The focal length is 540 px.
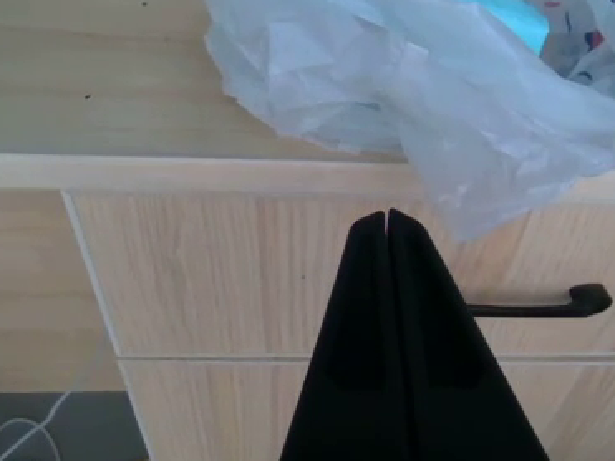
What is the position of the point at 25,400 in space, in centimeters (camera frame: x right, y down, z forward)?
(-64.0, 39.0, 125.7)

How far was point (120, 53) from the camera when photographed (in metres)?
0.31

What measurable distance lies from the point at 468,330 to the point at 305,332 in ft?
0.90

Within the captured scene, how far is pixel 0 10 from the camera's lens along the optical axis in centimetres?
33.6

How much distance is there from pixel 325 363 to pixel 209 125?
0.22 meters

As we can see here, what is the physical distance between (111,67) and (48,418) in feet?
3.78

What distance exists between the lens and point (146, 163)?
265mm

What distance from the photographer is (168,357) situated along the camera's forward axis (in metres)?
0.37

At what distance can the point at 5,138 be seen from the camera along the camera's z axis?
0.27 meters

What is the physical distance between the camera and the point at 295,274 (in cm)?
31.4

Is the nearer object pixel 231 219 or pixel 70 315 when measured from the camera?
pixel 231 219

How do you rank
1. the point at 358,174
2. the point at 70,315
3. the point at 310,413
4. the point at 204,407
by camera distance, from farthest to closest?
the point at 70,315 > the point at 204,407 > the point at 358,174 > the point at 310,413

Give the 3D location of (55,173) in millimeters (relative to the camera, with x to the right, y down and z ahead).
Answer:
(-120, -27, 267)

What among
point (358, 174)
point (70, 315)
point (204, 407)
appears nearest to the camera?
point (358, 174)

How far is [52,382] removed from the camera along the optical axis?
126.1 cm

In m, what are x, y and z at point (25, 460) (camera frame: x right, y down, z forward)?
(-0.594, 0.489, 1.161)

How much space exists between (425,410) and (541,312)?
280mm

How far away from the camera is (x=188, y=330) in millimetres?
349

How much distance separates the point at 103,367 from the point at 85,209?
41.09 inches

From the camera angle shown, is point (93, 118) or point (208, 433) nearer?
point (93, 118)

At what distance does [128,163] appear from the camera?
265 millimetres

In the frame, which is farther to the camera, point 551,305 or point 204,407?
point 204,407

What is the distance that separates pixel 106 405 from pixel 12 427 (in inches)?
7.81
